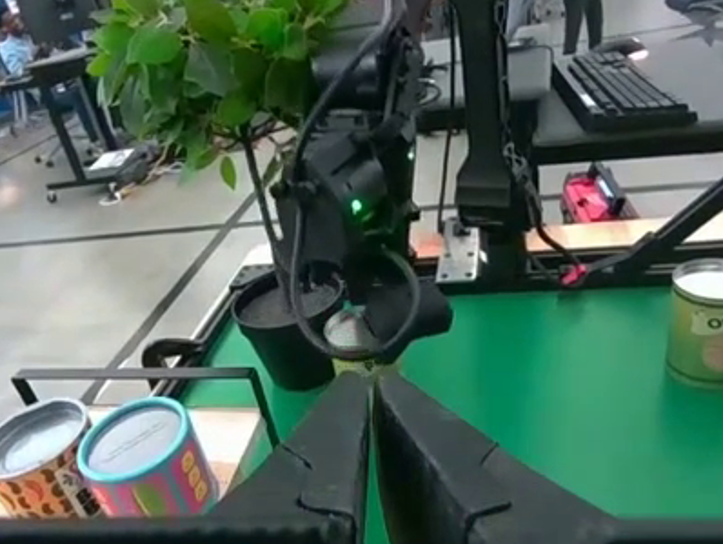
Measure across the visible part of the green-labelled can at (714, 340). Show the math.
Physical span ≈ 11.7 cm
Endpoints: (711, 385), (720, 258)
Span in the image = √((720 − 711)² + (385 − 258)²) = 127 px
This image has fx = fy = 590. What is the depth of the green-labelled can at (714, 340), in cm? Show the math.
Distance from the camera = focal length × physical span ÷ span in the image = 590 × 11.7 ÷ 127 = 54.4 cm
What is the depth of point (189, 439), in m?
0.319
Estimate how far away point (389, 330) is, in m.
0.452
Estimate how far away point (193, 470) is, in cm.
31.8
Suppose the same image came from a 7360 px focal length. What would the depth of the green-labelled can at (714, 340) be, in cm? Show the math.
Distance from the camera = focal length × physical span ÷ span in the image = 7360 × 11.7 ÷ 127 = 678.0 cm
